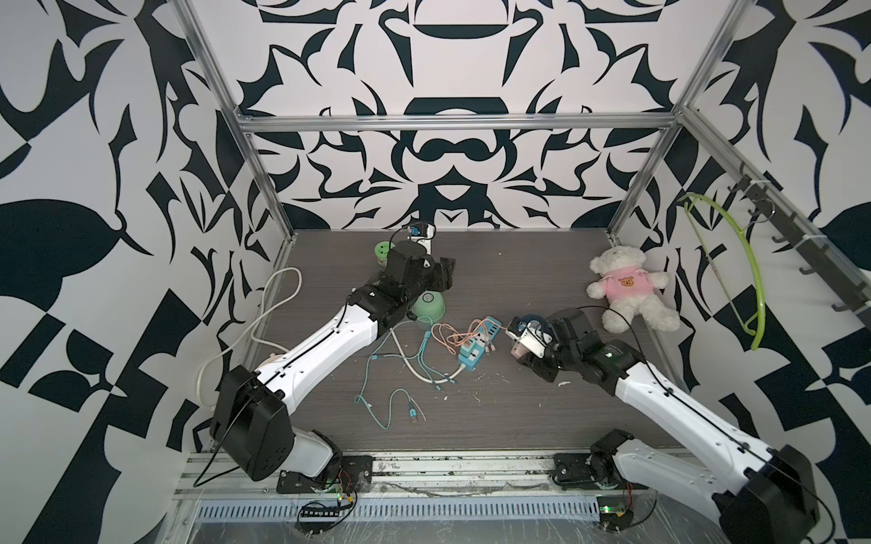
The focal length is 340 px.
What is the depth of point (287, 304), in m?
1.022
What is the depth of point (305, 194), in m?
1.143
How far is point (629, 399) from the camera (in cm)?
53.8
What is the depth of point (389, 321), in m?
0.568
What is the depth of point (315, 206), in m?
1.177
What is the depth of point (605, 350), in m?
0.583
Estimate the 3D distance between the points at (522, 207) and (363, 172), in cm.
55.1
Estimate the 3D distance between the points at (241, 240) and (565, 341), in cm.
90.2
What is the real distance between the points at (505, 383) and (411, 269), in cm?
47.4
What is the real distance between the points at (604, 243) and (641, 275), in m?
0.262
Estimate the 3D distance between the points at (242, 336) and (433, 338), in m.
0.533
